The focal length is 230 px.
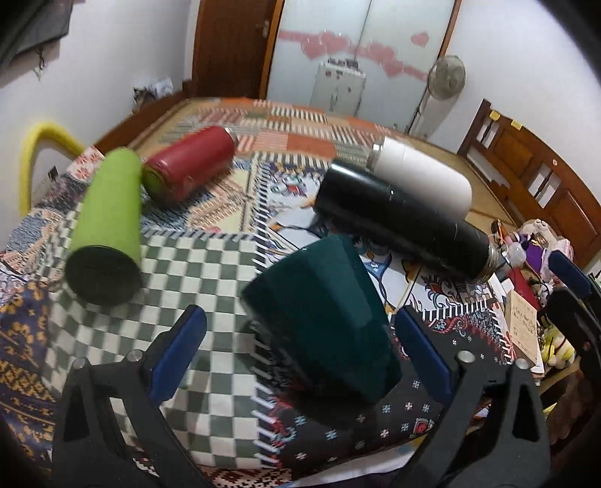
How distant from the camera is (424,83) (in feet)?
5.31

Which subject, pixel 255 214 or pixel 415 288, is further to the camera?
pixel 255 214

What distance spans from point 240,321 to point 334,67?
1.82 meters

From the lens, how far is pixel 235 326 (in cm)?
15.2

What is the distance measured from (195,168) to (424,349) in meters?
0.24

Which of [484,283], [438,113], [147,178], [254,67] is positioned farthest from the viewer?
[254,67]

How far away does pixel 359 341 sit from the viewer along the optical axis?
9.7 centimetres

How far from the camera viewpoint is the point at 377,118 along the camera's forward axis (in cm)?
195.7

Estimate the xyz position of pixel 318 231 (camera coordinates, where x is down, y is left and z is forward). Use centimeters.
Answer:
(-1.0, -1.7, 23.5)

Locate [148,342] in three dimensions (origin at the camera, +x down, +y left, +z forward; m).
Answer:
(0.072, 0.109, 0.127)

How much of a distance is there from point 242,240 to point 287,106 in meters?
1.20

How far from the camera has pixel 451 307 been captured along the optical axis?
0.650 feet

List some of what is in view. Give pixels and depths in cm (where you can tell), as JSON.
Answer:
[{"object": "green bottle", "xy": [107, 222], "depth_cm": 11.9}, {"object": "black flask", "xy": [402, 222], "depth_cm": 19.8}, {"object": "white bottle", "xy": [424, 180], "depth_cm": 22.5}, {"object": "dark teal faceted cup", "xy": [322, 315], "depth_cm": 9.8}, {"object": "red bottle", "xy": [187, 167], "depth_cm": 20.4}, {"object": "yellow tube", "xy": [30, 148]}]

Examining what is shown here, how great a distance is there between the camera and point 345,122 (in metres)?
1.11

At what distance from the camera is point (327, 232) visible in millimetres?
236

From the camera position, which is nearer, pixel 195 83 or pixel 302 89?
pixel 302 89

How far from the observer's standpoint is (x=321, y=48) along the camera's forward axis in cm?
146.9

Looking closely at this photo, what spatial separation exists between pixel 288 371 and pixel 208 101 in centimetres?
135.2
